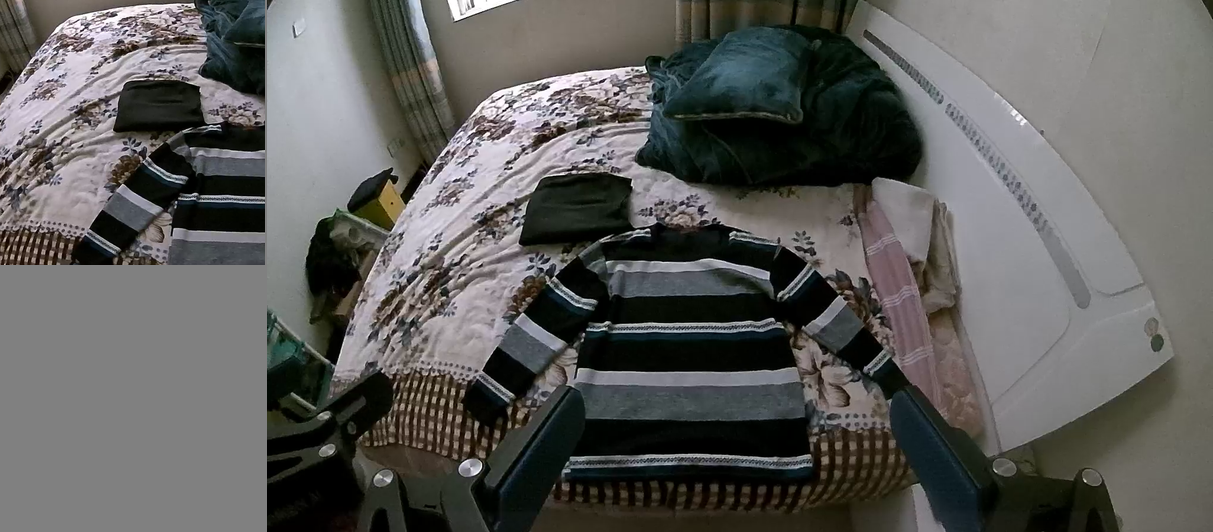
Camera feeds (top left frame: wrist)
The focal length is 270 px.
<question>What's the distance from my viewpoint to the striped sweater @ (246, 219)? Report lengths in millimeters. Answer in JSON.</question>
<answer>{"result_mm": 633}</answer>
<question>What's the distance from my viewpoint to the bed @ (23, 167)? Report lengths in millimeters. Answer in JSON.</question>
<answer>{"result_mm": 943}</answer>
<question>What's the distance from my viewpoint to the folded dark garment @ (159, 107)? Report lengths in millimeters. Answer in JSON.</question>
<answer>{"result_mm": 940}</answer>
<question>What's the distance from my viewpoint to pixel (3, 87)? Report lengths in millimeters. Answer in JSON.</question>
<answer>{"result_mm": 2300}</answer>
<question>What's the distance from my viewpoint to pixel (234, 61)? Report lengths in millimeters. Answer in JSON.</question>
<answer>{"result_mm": 1003}</answer>
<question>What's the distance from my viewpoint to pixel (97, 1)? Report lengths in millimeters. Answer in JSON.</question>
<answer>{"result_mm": 1973}</answer>
